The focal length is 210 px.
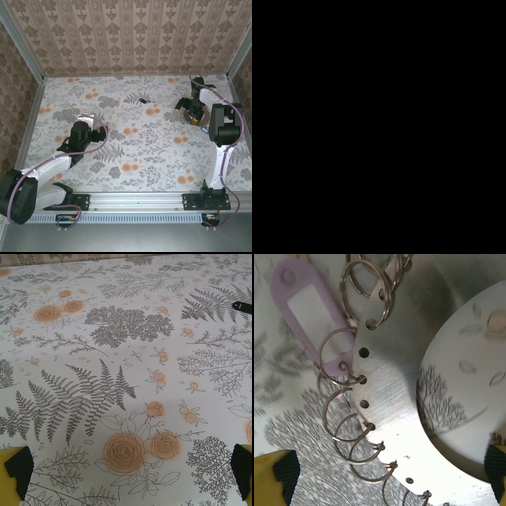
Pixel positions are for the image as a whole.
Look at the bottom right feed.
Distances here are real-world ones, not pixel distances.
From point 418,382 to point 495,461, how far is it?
48 mm

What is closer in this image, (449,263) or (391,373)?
(449,263)

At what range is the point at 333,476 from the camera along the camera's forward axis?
11.9 cm

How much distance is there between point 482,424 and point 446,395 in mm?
20

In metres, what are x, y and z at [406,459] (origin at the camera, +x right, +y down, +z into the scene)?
(0.013, 0.039, 0.100)

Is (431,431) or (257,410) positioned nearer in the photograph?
(431,431)

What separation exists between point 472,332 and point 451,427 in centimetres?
4.1

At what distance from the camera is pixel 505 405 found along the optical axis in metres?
0.080

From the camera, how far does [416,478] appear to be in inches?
4.06

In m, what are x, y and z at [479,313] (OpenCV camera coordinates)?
(0.036, -0.024, 0.071)

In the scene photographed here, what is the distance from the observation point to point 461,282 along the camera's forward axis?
0.068 m

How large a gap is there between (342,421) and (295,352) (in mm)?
40

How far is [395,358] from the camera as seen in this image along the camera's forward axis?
0.278 feet

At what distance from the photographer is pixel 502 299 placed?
0.222 ft

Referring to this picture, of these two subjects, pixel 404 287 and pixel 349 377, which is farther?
pixel 349 377

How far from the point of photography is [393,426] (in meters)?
0.096

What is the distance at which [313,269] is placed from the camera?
8.1 centimetres
